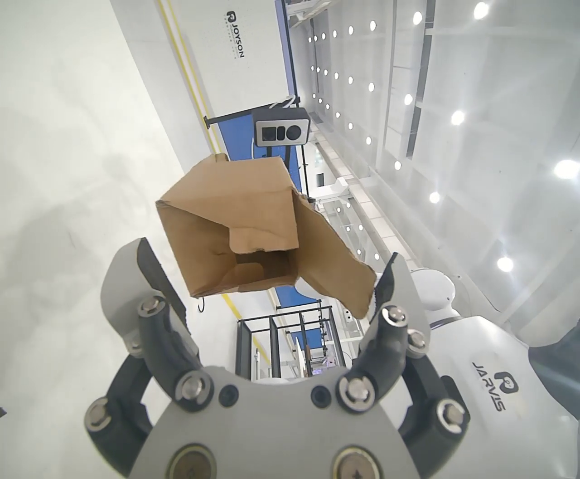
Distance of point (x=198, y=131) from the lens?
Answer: 238.3 centimetres
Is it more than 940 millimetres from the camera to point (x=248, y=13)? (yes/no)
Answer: yes
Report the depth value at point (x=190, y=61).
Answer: 222.1 centimetres
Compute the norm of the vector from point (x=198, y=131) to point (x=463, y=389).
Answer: 279.6 centimetres
